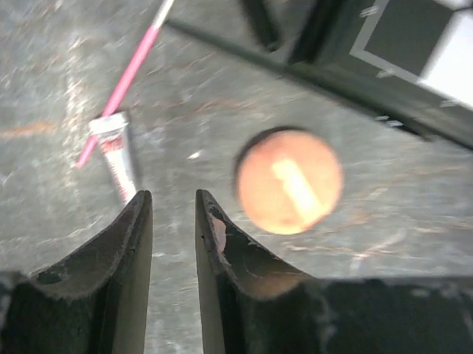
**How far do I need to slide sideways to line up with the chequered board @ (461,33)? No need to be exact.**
0.13 meters to the right

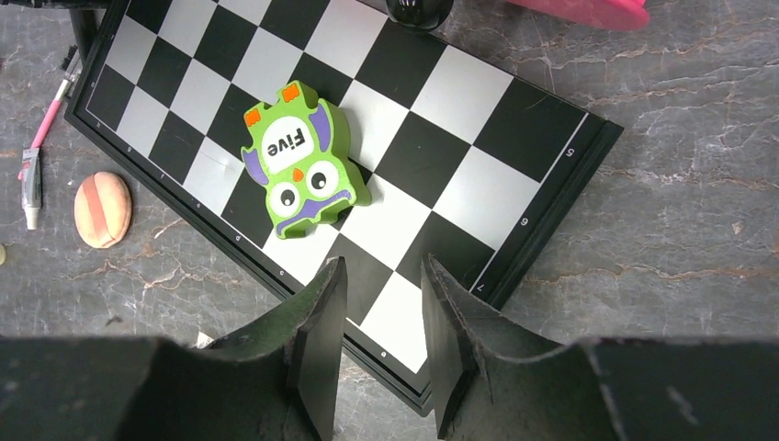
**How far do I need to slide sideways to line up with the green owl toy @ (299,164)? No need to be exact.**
0.04 meters to the left

